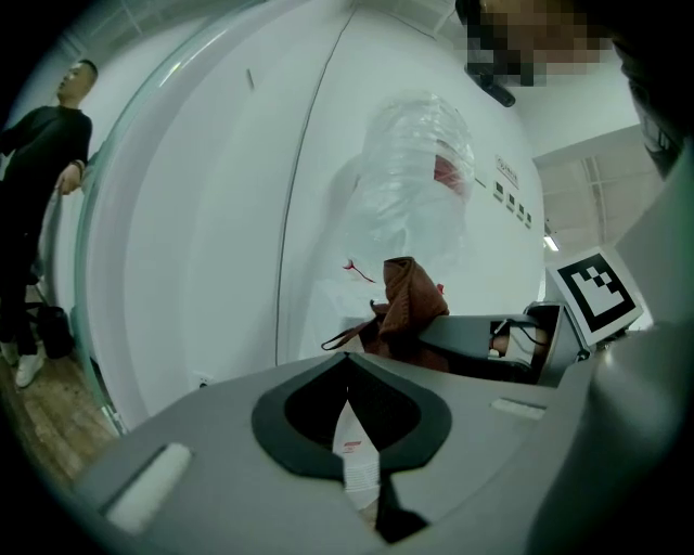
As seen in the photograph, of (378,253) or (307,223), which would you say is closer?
(378,253)

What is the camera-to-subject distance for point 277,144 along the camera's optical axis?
0.39 metres

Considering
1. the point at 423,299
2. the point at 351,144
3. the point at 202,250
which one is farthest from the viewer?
the point at 351,144

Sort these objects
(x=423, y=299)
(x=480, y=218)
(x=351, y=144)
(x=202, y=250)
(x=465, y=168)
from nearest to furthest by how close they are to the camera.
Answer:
(x=423, y=299)
(x=465, y=168)
(x=202, y=250)
(x=351, y=144)
(x=480, y=218)

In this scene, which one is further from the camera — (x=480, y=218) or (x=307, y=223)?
(x=480, y=218)

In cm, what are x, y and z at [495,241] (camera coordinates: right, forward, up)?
(69.1, 59.8, 15.7)

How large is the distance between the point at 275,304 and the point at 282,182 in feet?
1.12

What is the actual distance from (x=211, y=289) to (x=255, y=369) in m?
0.28

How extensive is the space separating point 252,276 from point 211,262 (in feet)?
0.43

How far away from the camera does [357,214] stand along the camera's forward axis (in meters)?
0.28

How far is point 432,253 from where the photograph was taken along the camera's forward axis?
0.24 m

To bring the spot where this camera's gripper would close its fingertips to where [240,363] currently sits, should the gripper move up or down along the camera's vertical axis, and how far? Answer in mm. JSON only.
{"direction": "down", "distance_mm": 229}

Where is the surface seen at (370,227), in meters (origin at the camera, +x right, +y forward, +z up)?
(0.040, 0.260, 0.078)

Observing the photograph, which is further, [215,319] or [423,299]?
[215,319]

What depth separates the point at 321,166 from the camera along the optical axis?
1.374 feet

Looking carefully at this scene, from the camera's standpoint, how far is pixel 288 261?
0.43 m

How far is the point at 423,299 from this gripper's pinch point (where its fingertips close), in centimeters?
7.3

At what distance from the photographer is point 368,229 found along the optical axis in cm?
26.5

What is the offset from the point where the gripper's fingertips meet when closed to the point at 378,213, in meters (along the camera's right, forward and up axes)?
(0.044, 0.137, 0.152)

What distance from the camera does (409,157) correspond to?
22.9cm

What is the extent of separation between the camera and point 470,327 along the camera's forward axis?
9.9 centimetres

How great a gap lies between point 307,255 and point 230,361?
0.42 metres

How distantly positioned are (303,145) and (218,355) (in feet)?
2.28

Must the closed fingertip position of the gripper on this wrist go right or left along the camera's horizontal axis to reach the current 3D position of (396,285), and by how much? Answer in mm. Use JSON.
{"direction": "right", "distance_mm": 38}

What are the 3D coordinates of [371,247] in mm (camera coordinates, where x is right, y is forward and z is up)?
(43, 271, 46)

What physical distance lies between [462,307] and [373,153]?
0.64m

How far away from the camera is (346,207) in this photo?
44.0cm
